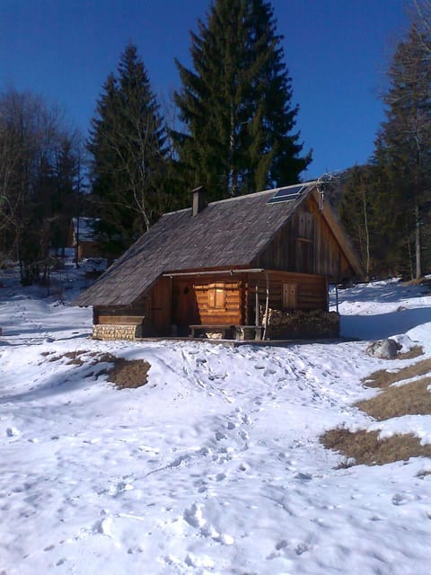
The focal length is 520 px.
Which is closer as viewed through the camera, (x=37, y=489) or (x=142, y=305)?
(x=37, y=489)

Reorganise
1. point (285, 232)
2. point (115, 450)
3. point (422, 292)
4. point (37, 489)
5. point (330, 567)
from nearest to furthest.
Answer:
point (330, 567) < point (37, 489) < point (115, 450) < point (285, 232) < point (422, 292)

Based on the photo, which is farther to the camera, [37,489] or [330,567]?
[37,489]

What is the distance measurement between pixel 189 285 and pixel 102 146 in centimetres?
2001

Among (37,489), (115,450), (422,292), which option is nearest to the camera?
(37,489)

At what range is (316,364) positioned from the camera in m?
13.8

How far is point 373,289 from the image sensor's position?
31.5 m

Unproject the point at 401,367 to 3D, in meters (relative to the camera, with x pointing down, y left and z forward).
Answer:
(2.02, -4.74, 13.22)

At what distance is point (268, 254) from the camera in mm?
17172

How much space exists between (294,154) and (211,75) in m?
6.80

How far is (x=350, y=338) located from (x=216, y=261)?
5780 millimetres

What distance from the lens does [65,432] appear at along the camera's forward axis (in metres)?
9.77

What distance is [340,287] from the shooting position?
1394 inches

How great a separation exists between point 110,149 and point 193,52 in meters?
7.99

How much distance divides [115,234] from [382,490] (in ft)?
104

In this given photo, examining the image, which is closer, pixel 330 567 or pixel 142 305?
pixel 330 567

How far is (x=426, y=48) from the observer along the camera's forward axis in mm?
18656

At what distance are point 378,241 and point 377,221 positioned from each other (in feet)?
5.04

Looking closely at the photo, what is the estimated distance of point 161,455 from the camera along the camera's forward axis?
801 centimetres

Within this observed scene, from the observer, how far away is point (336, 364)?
1385cm

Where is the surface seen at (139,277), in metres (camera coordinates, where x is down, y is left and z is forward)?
(-0.39, 2.84, 19.44)

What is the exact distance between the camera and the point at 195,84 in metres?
31.2

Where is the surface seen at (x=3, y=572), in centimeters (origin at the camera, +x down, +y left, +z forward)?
(254, 189, 463)
